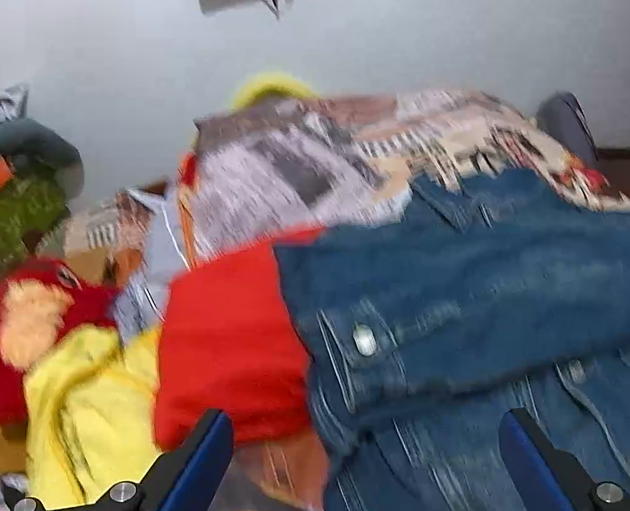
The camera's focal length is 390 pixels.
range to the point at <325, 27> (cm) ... 124.2
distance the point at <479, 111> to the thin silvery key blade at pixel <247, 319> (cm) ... Not visible.
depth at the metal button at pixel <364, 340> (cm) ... 30.0
